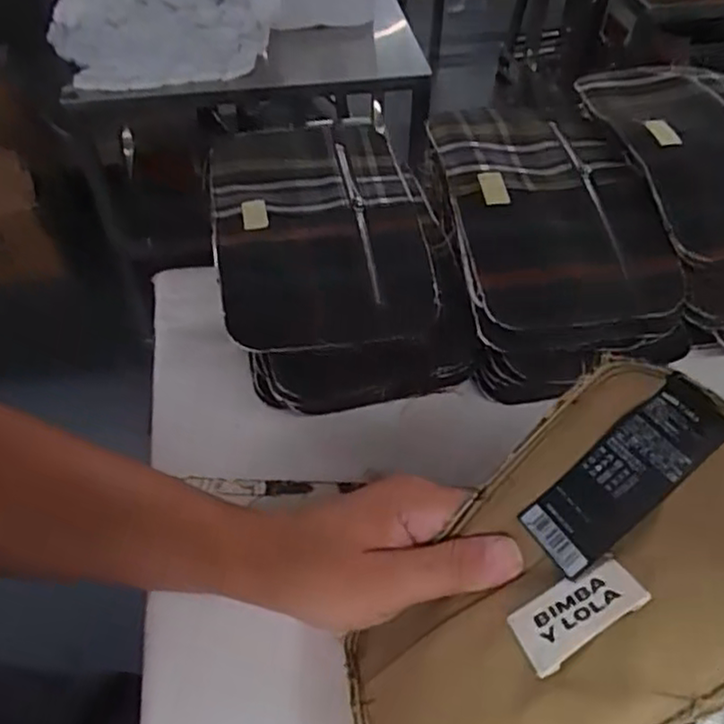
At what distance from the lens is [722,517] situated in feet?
0.827

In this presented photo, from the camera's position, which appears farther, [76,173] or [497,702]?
[76,173]

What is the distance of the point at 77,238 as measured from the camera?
1.753 m

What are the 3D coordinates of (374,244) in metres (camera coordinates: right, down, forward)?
(0.008, -0.076, 0.446)

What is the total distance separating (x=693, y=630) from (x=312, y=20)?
66.71 inches

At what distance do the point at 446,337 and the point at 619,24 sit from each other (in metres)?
2.514

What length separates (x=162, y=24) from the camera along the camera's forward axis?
135.4cm

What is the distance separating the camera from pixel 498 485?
0.306 m

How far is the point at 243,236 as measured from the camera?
0.438 metres

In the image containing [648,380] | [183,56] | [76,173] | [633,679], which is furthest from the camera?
[76,173]

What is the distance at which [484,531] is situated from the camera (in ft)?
0.995

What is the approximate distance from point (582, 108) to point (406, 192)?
0.522 ft

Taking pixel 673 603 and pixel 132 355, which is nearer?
pixel 673 603

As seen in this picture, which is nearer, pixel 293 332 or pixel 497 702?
pixel 497 702

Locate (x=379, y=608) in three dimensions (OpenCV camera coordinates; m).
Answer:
(0.008, 0.109, 0.305)

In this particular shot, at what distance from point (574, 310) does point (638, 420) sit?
0.124 metres

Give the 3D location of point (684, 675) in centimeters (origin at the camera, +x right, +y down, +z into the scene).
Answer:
(10.2, 10.0, 22.0)

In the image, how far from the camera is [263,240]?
17.12 inches

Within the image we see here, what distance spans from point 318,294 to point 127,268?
1.455 m

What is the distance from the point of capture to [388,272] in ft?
1.427

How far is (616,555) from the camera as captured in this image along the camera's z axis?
26.9 centimetres

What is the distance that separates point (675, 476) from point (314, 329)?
0.209 m

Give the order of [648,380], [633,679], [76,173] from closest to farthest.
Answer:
1. [633,679]
2. [648,380]
3. [76,173]
